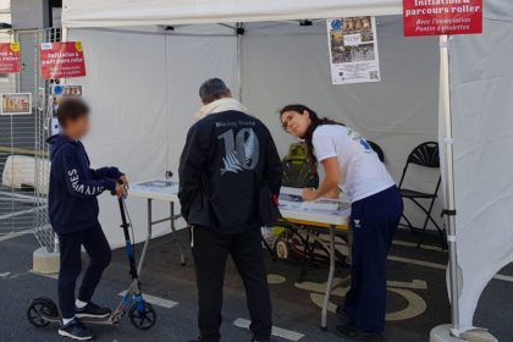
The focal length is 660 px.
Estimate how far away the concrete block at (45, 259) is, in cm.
568.8
